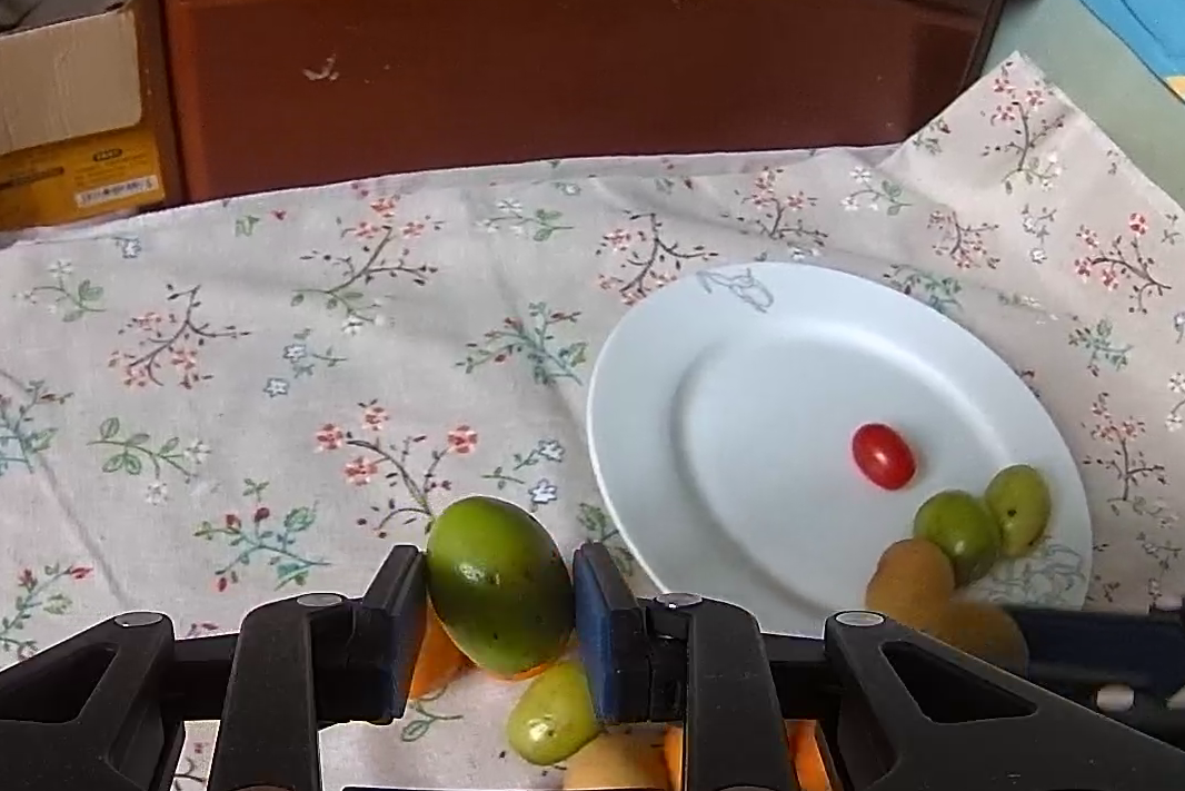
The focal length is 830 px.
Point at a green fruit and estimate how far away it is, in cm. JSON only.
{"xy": [497, 582], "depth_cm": 13.9}
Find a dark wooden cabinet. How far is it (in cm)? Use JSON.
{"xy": [561, 42], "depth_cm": 34.7}
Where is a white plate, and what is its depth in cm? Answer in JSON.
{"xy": [728, 376], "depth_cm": 31.1}
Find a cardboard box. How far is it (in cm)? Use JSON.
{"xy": [50, 120], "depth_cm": 41.0}
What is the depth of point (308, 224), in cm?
35.4
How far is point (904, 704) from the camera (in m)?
0.07
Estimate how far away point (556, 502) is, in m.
0.27
